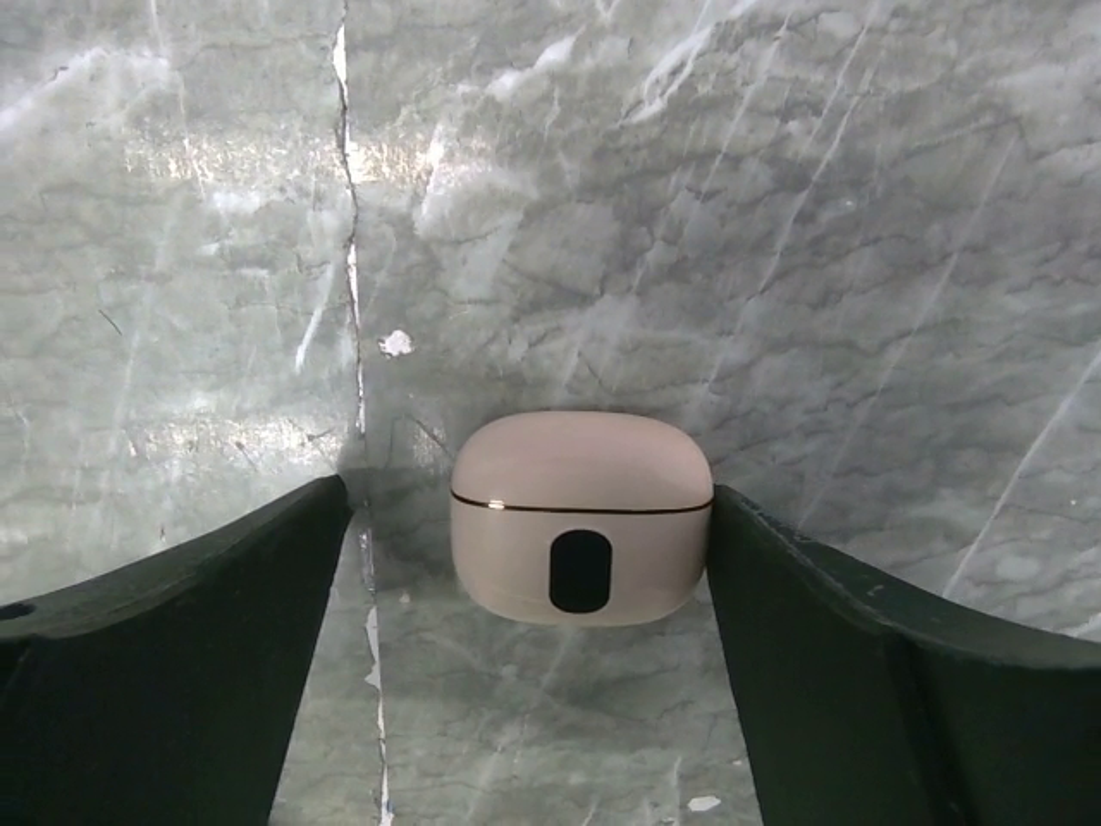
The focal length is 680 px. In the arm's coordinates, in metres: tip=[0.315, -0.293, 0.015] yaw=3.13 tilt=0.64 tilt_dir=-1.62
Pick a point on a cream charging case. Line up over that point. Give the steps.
Cream charging case: pixel (578, 508)
Going straight down, the gripper lands at: (521, 497)
Gap right in the picture ≈ 0.011 m
Gap up in the picture ≈ 0.005 m
Picture right, in the arm's axes = (cos(yaw), sin(yaw)) = (cos(3.13), sin(3.13)) = (-1.000, 0.012)
Picture up, in the arm's axes = (-sin(yaw), cos(yaw)) = (-0.012, -1.000)
Move = gap right · picture right + gap up · picture up = 0.011 · (-1.000, 0.012) + 0.005 · (-0.012, -1.000) = (-0.011, -0.005) m
Goal = tip + move = (0.315, -0.293) + (-0.011, -0.005) = (0.304, -0.298) m
Distance to move = √((-0.011)² + (-0.005)²) = 0.012 m
Lined up before the move (within 0.02 m)? 0.012 < 0.02, so yes
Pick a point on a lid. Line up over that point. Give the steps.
Lid: pixel (568, 460)
Going straight down, the gripper lands at: (521, 497)
Gap right in the picture ≈ 0.009 m
Gap up in the picture ≈ 0.014 m
Picture right, in the arm's axes = (cos(yaw), sin(yaw)) = (cos(3.13), sin(3.13)) = (-1.000, 0.012)
Picture up, in the arm's axes = (-sin(yaw), cos(yaw)) = (-0.012, -1.000)
Move = gap right · picture right + gap up · picture up = 0.009 · (-1.000, 0.012) + 0.014 · (-0.012, -1.000) = (-0.009, -0.014) m
Goal = tip + move = (0.315, -0.293) + (-0.009, -0.014) = (0.306, -0.307) m
Distance to move = √((-0.009)² + (-0.014)²) = 0.017 m
Lined up before the move (within 0.02 m)? 0.017 < 0.02, so yes
